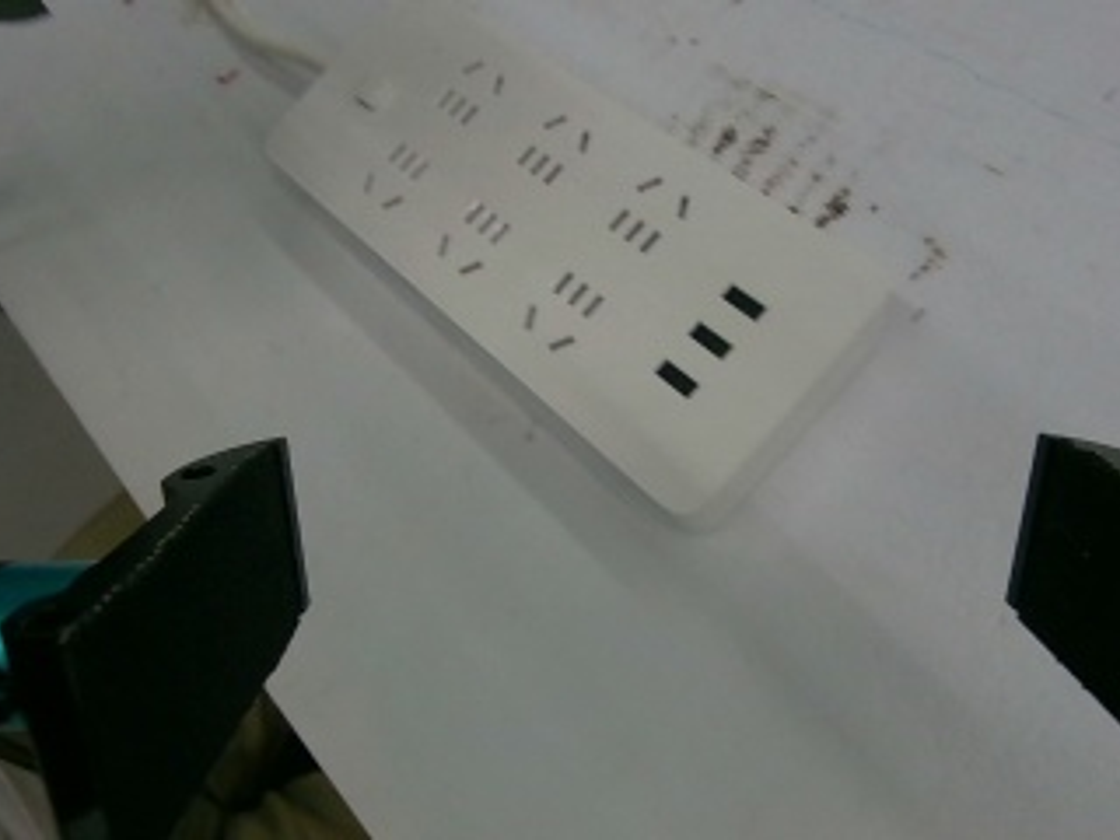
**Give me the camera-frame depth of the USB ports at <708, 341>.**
0.209 meters

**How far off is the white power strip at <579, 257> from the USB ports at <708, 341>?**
0.049 meters

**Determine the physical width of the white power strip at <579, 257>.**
0.084 meters

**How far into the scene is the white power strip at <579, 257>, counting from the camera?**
0.228 meters

